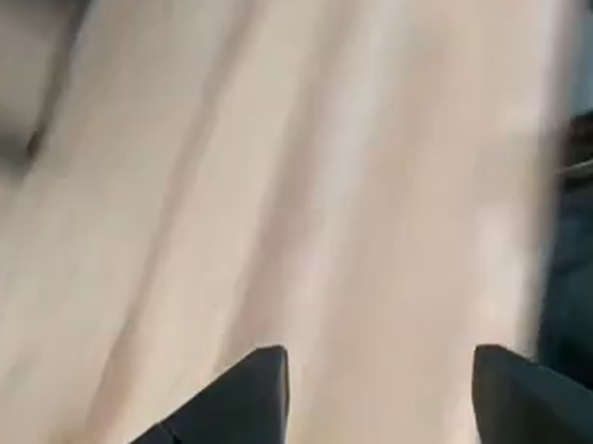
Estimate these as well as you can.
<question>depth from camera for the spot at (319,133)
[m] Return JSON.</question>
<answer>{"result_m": 0.356}</answer>
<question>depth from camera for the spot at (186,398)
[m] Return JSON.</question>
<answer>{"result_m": 0.286}</answer>
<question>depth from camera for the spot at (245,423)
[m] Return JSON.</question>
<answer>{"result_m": 0.074}</answer>
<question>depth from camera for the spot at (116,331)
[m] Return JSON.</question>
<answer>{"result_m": 0.279}</answer>
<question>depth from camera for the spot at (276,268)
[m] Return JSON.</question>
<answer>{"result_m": 0.325}</answer>
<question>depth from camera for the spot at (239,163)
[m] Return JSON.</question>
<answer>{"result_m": 0.328}</answer>
